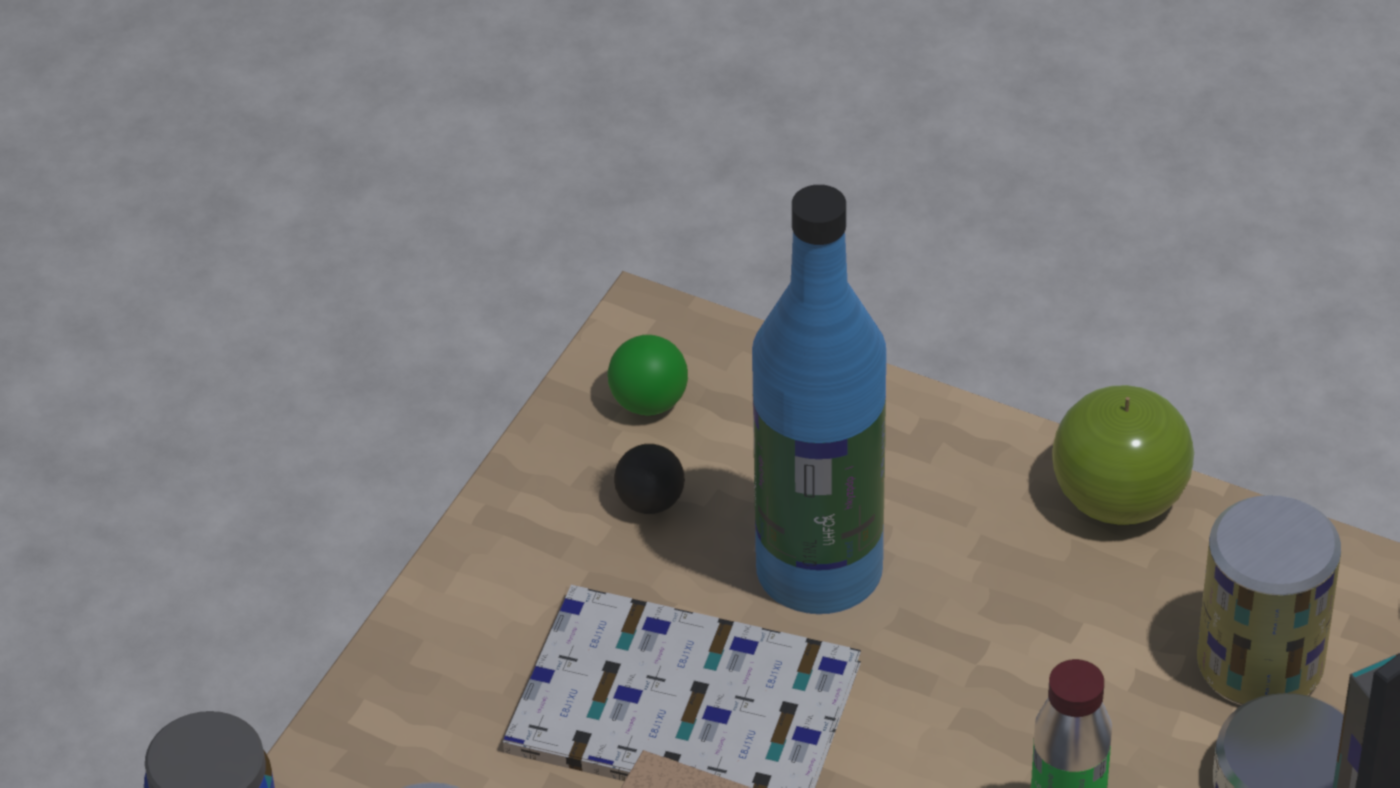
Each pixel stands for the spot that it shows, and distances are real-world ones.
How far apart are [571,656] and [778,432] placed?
19.1 centimetres

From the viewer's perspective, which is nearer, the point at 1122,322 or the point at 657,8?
the point at 1122,322

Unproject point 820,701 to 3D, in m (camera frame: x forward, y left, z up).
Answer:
(2.296, -0.069, -0.177)

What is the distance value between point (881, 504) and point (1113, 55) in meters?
1.617

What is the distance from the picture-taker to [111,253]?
3.707 m

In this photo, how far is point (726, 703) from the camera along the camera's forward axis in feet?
7.534

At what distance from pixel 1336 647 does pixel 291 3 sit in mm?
1869

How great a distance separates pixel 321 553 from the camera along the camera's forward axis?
11.311 feet

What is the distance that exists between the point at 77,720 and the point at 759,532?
114.9 centimetres

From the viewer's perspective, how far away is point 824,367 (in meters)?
2.212

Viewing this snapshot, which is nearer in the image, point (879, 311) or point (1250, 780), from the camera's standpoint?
point (1250, 780)

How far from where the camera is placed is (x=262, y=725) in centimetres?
331.9

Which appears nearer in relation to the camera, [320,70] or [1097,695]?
[1097,695]

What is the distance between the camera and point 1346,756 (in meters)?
2.133

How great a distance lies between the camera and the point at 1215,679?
2296 mm

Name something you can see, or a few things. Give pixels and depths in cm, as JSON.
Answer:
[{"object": "can", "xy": [1268, 598], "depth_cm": 222.3}, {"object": "book", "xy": [680, 694], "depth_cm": 230.2}]

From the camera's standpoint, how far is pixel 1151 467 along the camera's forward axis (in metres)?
2.345

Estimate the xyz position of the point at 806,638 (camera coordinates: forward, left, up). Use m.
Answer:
(2.328, -0.062, -0.143)
